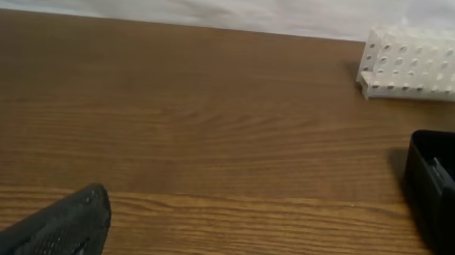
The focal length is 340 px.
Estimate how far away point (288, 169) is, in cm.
34.1
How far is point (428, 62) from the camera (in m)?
0.455
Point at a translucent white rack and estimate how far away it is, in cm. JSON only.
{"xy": [421, 63], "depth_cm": 45.6}
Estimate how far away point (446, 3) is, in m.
0.613
